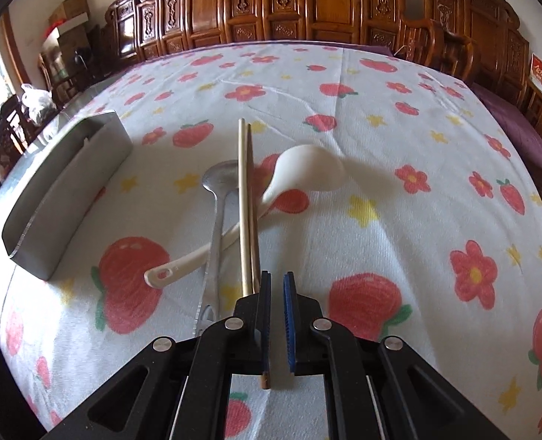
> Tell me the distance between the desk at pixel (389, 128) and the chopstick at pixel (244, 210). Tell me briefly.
About 18.7 centimetres apart.
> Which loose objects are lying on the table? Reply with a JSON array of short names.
["metal spoon", "white spoon", "light-coloured stick", "dark brown stick", "grey box"]
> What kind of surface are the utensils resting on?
A table with a patterned tablecloth
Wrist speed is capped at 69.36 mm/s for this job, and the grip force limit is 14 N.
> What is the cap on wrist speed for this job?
The wrist speed is capped at 69.36 mm/s.
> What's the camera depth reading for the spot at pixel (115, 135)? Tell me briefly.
It's about 20.6 centimetres away.
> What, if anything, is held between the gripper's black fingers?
Nothing
